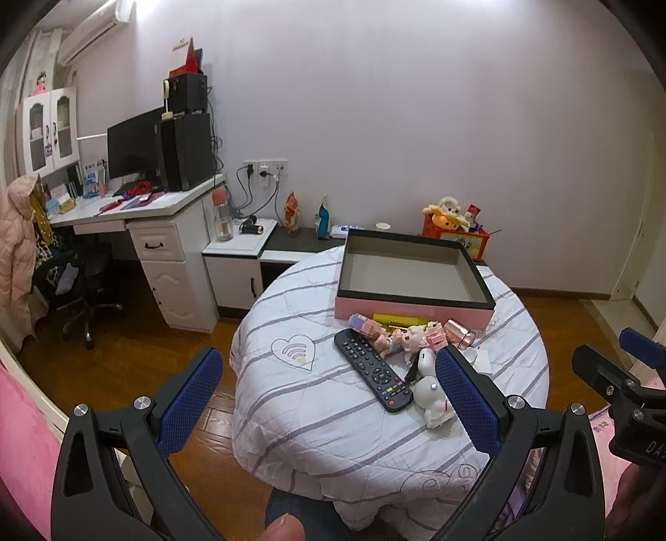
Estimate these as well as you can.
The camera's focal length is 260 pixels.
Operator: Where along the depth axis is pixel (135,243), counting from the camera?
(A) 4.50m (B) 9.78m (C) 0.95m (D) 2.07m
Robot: C
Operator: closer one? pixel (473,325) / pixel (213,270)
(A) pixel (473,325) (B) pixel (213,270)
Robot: A
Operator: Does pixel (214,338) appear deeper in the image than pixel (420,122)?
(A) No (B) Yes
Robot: B
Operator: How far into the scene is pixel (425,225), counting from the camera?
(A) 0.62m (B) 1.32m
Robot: B
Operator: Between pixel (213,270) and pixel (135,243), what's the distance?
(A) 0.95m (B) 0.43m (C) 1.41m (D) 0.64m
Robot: B
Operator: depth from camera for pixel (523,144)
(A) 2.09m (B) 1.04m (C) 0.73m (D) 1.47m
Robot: B
